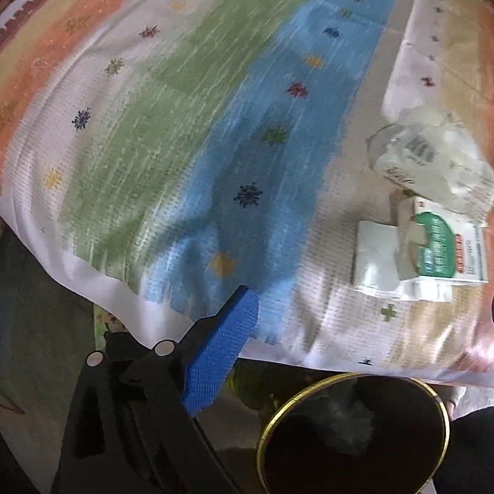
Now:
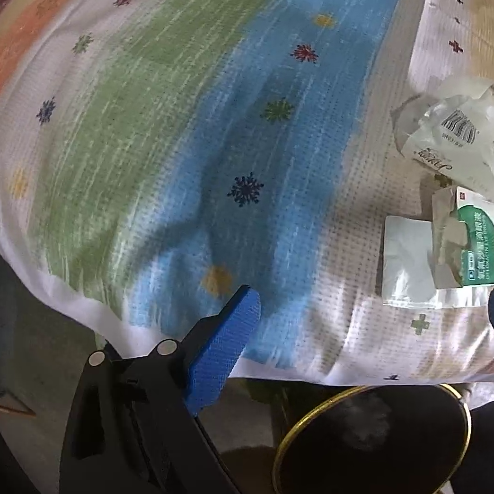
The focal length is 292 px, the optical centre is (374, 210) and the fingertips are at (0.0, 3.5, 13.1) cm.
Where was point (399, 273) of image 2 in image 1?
[369, 265]
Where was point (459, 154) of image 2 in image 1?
[421, 171]
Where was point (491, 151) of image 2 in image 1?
[448, 168]
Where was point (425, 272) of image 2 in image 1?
[391, 265]
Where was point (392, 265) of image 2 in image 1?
[363, 259]
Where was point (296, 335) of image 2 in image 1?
[283, 312]
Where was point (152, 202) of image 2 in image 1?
[173, 200]
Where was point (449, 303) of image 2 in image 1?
[414, 295]
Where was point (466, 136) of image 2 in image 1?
[426, 156]
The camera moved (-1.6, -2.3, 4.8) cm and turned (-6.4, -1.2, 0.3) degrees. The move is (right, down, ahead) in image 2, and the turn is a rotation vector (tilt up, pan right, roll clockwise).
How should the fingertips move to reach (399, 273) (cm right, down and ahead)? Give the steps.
In image 1: (369, 265)
Lens distortion: small
Corrected for the turn = (369, 265) rotated by (6.4, 1.2, -0.3) degrees = (375, 232)
Parallax in y = 232 − 273 = -41 px
Pixels from centre = 232 − 210 = 22 px
Depth = (focal length × move down − pixels from centre × move ahead) / parallax = (292 × (-2.3) − 22 × 4.8) / (-41) = (-671.6 − 105.6) / (-41) = -777.2 / (-41) = 19.0 cm
Right of the camera = (x − centre x) × depth / focal length = (399 − 374) × 19.0 / 292 = 1.6 cm
Down from the camera = (y − centre y) × depth / focal length = (273 − 210) × 19.0 / 292 = 4.1 cm
Offset = (right, down, depth) − fingertips = (1.6, 4.1, 19.0) − (0.0, 3.5, 13.1) = (1.6, 0.6, 5.9) cm
Would closing now pinch that exact spot? no
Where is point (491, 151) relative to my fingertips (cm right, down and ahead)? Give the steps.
In image 1: (448, 168)
Lens distortion: too large to triangulate
Depth by eye ≈ 20.2 cm
Right of the camera ≈ 8.7 cm
Down from the camera ≈ -4.4 cm
Offset = (right, down, depth) − fingertips = (8.7, -4.4, 20.2) − (0.0, 3.5, 13.1) = (8.7, -7.9, 7.1) cm
Would closing now pinch that exact spot? no
